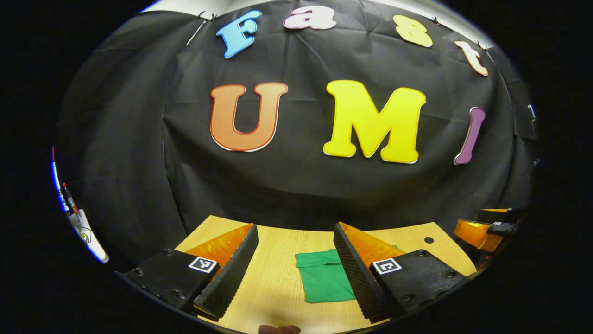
* **depth to the spot at pixel column 374, row 241:** 9.8 cm.
* **the spot at pixel column 361, row 248 distance from lens:** 9.1 cm.
* **nearer to lens (the spot at pixel column 230, row 242 / the spot at pixel column 385, row 263):** The spot at pixel column 385, row 263.
* **the spot at pixel column 351, row 246 ↔ the spot at pixel column 218, row 258 distance:** 10.0 cm.
